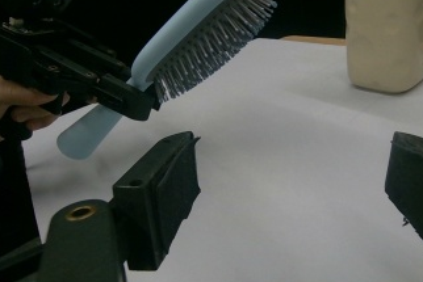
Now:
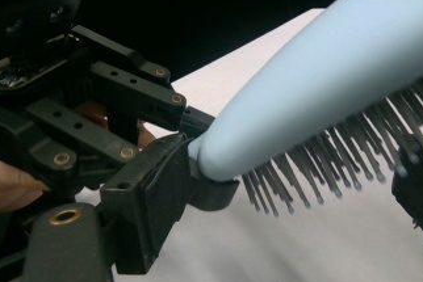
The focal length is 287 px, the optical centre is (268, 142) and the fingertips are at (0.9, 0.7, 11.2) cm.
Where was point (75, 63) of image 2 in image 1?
[58, 34]
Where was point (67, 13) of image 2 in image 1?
[61, 5]
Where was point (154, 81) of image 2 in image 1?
[106, 54]
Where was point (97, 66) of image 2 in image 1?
[70, 40]
